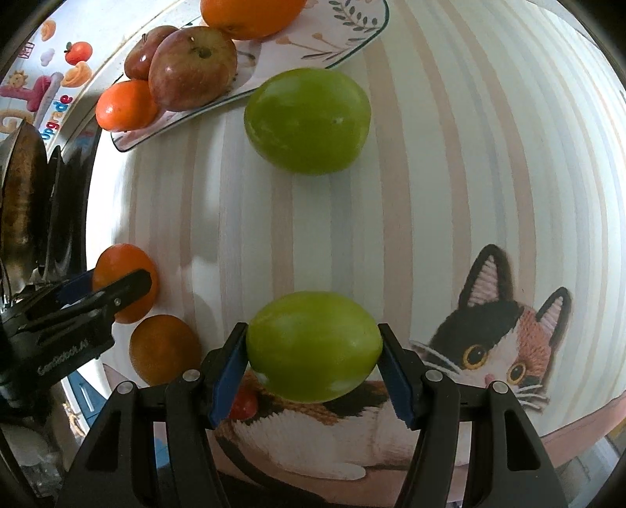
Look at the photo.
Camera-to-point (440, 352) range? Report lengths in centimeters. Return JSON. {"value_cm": 11.8}
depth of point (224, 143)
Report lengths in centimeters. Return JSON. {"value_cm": 14.8}
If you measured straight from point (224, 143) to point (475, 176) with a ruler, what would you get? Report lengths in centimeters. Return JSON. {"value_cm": 16.3}
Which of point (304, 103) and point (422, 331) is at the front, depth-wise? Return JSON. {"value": "point (304, 103)"}
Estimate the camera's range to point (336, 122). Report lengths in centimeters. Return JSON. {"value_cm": 8.4}
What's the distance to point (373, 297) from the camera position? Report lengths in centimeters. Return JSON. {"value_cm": 12.8}
